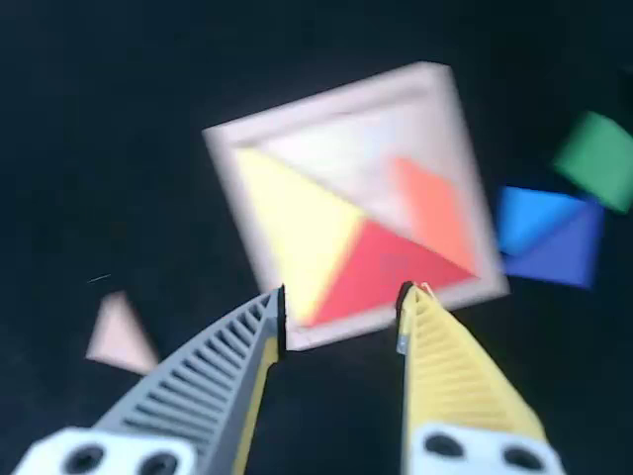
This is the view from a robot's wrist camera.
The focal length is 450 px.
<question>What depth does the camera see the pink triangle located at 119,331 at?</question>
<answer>0.241 m</answer>
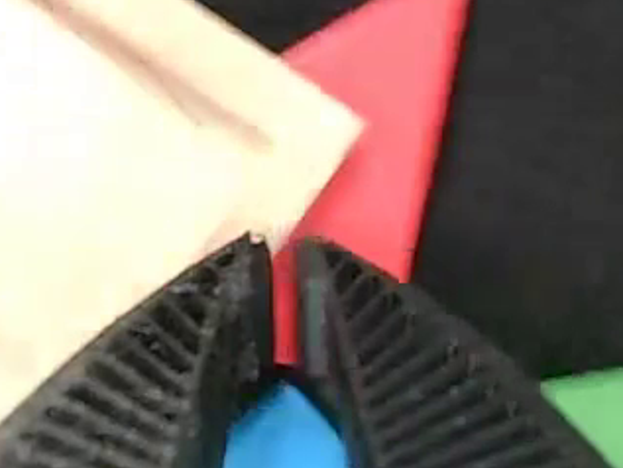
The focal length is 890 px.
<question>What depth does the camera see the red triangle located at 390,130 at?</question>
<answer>0.133 m</answer>
